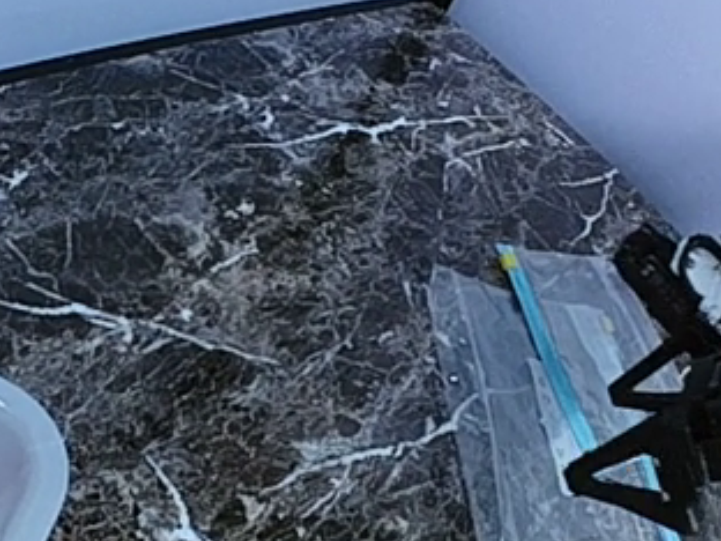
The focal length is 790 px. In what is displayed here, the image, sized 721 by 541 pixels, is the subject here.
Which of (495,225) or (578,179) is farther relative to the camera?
(578,179)

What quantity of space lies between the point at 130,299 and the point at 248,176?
15.1cm

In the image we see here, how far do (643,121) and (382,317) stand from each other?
497 mm

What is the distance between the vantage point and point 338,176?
2.017ft

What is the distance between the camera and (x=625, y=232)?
75.5 centimetres

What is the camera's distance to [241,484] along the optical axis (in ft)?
1.35

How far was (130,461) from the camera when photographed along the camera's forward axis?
0.39 metres

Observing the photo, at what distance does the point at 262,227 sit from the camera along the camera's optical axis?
540mm

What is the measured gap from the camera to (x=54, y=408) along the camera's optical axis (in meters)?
0.39

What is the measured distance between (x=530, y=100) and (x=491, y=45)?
0.15 meters

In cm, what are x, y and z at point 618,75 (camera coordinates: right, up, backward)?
(30.3, 21.5, -86.9)

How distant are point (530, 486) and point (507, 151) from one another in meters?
0.35

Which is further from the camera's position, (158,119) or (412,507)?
(158,119)

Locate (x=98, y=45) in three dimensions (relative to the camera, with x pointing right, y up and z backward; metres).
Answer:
(-0.215, 0.187, -0.612)

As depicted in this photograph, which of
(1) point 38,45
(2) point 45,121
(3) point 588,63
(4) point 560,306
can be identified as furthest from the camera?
(3) point 588,63

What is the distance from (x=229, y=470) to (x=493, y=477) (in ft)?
0.57

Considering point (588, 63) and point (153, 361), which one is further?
point (588, 63)

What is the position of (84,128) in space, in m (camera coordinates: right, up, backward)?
(-0.192, 0.099, -0.525)

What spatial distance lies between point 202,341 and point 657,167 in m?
0.63

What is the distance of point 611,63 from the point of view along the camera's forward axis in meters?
0.87

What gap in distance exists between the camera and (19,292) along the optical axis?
1.382 feet

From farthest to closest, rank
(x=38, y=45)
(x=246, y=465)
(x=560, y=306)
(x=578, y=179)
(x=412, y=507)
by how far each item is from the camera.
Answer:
(x=578, y=179) > (x=560, y=306) > (x=38, y=45) > (x=412, y=507) > (x=246, y=465)

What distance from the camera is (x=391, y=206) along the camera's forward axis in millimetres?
617
